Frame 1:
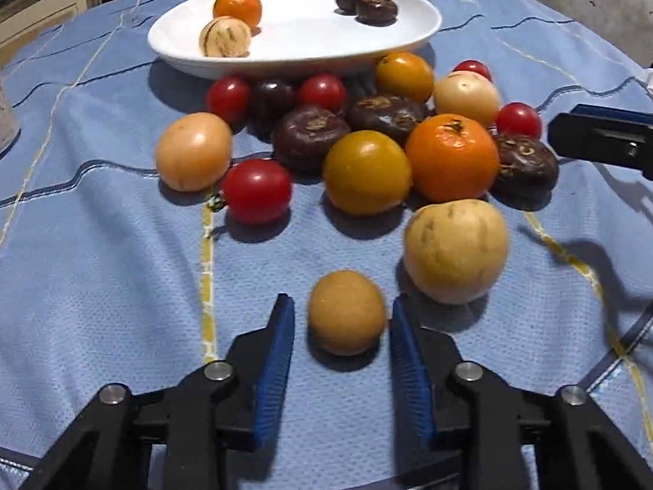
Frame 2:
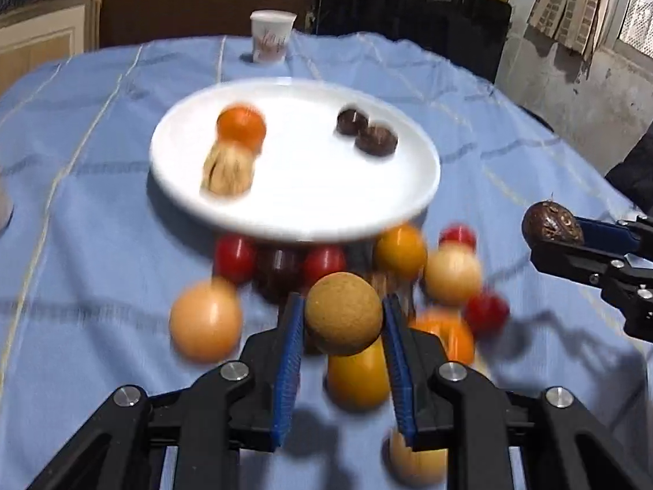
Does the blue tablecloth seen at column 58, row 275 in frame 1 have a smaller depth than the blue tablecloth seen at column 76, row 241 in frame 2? yes
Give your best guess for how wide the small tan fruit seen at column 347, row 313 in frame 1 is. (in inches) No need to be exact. 1
